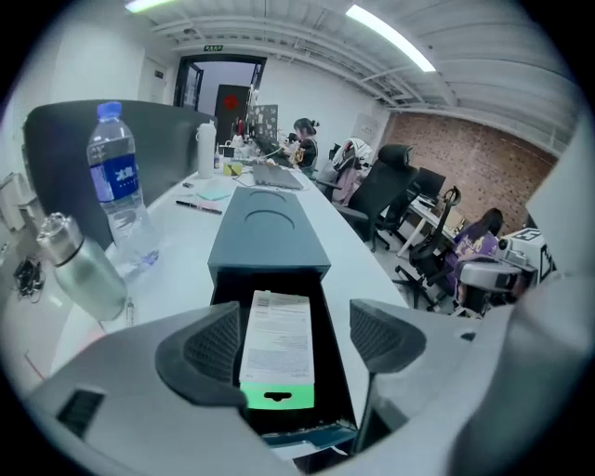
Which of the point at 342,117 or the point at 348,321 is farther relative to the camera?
the point at 342,117

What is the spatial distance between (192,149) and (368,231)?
3.603 feet

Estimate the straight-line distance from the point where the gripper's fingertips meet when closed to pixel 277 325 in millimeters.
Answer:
67

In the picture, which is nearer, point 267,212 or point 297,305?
point 297,305

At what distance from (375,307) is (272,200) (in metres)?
0.269

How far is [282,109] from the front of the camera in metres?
2.422

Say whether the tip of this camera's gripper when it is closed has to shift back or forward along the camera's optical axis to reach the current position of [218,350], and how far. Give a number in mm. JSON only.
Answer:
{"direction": "back", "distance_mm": 55}

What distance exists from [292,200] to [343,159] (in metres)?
1.438

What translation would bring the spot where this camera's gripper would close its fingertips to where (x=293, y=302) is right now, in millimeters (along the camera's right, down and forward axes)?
(-12, 30, 60)

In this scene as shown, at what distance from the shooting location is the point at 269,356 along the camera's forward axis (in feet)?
0.389

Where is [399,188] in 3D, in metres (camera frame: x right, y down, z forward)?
(0.663, -0.319, 0.757)

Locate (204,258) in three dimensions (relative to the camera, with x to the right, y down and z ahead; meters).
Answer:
(-0.160, 0.037, 0.216)

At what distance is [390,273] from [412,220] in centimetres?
132.7

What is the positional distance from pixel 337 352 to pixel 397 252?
244.0 cm

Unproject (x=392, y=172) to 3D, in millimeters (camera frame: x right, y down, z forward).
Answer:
(694, -471, 840)

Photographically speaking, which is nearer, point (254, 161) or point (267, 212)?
point (267, 212)

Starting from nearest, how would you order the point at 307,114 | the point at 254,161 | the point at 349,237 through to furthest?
the point at 349,237
the point at 254,161
the point at 307,114

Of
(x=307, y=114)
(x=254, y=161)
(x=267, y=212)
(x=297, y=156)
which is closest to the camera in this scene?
(x=267, y=212)

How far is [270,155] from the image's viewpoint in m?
0.956

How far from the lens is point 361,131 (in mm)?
2922

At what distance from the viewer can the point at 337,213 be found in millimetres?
509

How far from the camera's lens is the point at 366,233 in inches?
37.96

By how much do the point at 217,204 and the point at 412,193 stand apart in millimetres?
1889

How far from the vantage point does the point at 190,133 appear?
348 millimetres

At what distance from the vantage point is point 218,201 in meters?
0.361

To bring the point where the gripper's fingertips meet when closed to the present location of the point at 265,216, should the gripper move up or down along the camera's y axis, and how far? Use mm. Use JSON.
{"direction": "up", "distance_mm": 90}

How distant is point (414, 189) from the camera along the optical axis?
1284 mm
